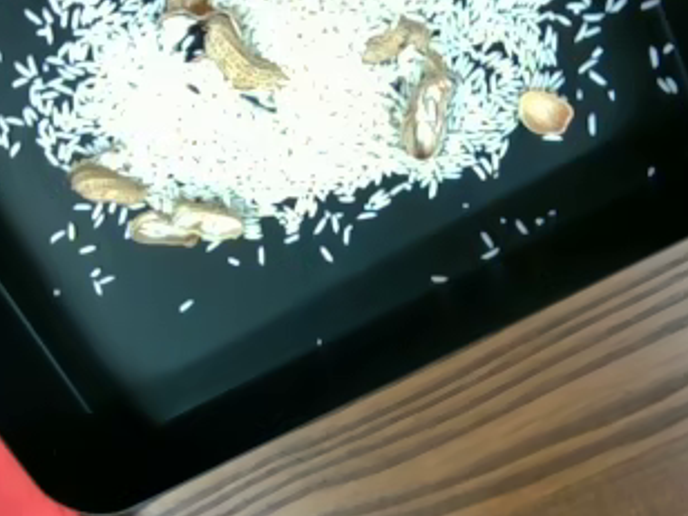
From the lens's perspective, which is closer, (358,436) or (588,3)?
(588,3)

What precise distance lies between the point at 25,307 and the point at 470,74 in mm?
180

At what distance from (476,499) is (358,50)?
0.179m

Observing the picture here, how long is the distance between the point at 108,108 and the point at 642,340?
20.9 centimetres

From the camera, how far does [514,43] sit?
0.243 m

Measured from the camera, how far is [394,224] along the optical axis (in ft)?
0.848

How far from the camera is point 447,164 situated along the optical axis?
25.2 cm

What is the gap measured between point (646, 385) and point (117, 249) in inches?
8.06

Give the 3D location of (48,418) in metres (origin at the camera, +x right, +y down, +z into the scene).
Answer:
(-0.110, 0.060, 0.261)

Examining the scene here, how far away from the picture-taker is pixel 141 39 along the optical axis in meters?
0.242

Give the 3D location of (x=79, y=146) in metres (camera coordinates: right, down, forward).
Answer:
(-0.092, -0.038, 0.251)

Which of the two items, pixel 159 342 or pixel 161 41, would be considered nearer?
pixel 161 41

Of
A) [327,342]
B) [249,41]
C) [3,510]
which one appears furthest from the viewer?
[3,510]

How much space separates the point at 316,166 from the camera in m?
0.251

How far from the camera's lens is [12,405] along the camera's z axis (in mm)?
249

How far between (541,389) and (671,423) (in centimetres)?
5.3

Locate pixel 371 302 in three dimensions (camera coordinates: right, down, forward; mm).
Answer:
(10, 17, 266)

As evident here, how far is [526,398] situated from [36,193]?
19.6 centimetres

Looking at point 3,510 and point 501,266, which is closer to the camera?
point 501,266

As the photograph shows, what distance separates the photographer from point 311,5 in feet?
0.781

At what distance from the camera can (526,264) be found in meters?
0.256

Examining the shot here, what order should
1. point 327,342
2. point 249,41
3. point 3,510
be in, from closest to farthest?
point 249,41
point 327,342
point 3,510

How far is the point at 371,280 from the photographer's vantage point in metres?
0.264
